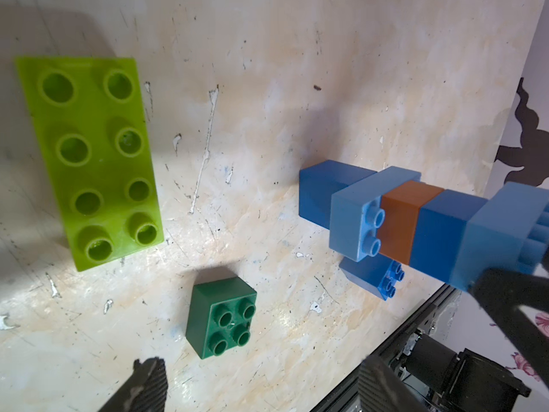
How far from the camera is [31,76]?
74 mm

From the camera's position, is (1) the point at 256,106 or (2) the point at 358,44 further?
(2) the point at 358,44

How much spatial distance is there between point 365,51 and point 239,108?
11.2 centimetres

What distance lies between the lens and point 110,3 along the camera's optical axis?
9.8cm

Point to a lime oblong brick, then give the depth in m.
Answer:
(93, 157), 0.089 m

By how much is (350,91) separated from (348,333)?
239mm

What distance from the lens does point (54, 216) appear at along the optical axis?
0.102 m

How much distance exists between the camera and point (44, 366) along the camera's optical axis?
113mm

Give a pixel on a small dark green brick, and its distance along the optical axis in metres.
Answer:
(222, 318), 0.150 metres

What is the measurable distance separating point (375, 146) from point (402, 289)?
23.8 cm

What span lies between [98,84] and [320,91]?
5.17 inches

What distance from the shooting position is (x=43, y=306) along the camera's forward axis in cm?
10.7

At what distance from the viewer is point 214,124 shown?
138mm

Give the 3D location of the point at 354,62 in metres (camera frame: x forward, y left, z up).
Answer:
(0.198, -0.053, 0.090)

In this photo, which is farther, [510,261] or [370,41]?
[370,41]

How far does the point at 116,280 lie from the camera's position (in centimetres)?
12.4

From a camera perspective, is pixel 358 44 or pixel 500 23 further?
pixel 500 23

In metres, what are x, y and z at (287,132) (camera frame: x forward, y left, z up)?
(0.173, -0.007, 0.041)

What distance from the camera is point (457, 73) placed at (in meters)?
0.327
